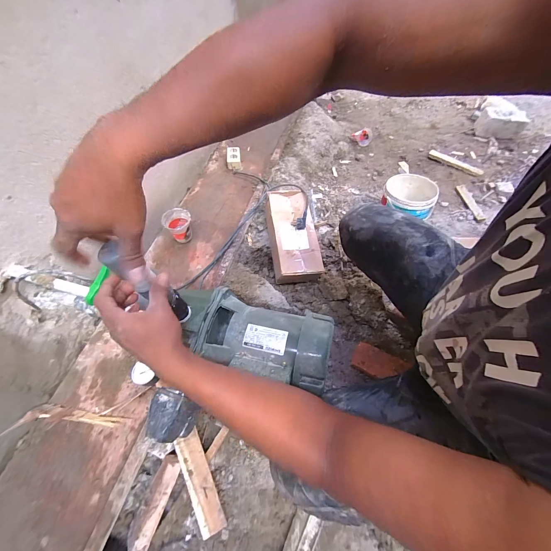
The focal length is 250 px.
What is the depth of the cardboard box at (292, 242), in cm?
89.5
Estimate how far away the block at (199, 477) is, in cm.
59.6
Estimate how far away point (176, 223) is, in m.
0.836
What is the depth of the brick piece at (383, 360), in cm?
75.9
